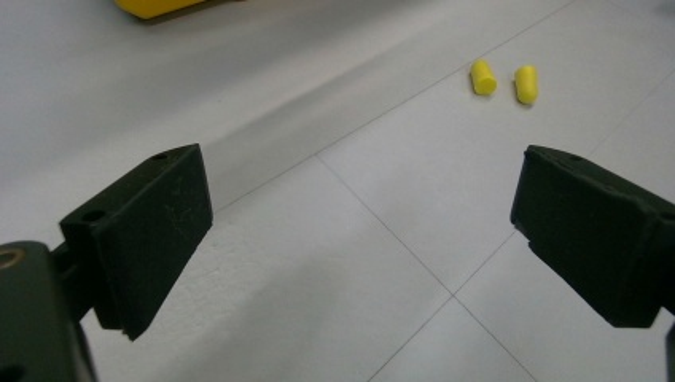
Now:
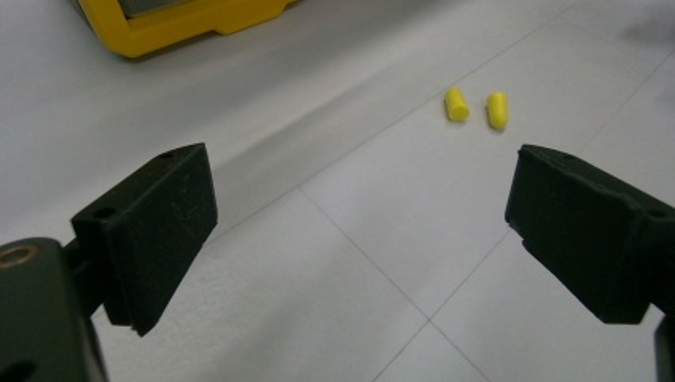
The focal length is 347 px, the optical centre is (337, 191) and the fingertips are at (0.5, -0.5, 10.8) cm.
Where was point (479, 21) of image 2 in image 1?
out of view
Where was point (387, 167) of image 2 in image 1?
[409, 139]
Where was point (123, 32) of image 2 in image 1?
out of view
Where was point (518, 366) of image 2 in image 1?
[543, 345]
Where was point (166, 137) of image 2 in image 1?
[179, 101]
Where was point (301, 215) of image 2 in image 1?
[319, 184]
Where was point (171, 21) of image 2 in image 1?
out of view
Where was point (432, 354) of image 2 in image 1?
[455, 328]
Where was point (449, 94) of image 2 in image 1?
[475, 67]
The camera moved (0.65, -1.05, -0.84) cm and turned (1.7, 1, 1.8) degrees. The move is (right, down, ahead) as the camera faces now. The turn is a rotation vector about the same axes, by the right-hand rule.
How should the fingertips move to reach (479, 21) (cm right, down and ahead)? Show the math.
Same point in image 1: out of view, so can't triangulate
Estimated depth ≈ 30.0 cm
Right of the camera ≈ 12.4 cm
Down from the camera ≈ -14.9 cm
Offset = (right, down, depth) − fingertips = (12.4, -14.9, 30.0) − (0.5, -0.5, 10.8) = (11.9, -14.4, 19.2) cm
Is that point where the fingertips would close? no
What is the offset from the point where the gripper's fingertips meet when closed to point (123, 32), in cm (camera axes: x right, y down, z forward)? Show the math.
Same point in image 1: out of view, so can't triangulate
Estimated depth ≈ 20.6 cm
Right of the camera ≈ -12.9 cm
Down from the camera ≈ -9.5 cm
Offset = (right, down, depth) − fingertips = (-12.9, -9.5, 20.6) − (0.5, -0.5, 10.8) = (-13.4, -9.0, 9.8) cm
Is that point where the fingertips would close? no
